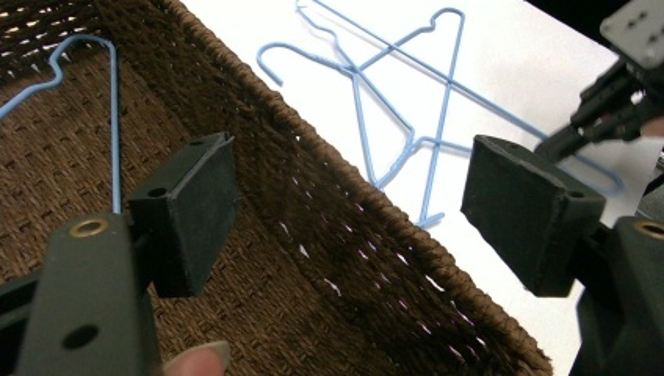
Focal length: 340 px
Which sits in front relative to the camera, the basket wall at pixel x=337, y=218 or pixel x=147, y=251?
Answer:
Going with pixel x=147, y=251.
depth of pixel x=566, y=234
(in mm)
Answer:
About 77 millimetres.
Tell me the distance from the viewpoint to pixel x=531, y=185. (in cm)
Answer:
I'd say 8.4 centimetres.
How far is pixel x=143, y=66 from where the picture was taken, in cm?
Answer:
That's 27.4 centimetres.
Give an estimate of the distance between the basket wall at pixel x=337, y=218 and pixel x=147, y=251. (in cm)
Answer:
Just about 9.8 centimetres.
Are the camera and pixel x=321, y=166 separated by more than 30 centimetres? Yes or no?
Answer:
No
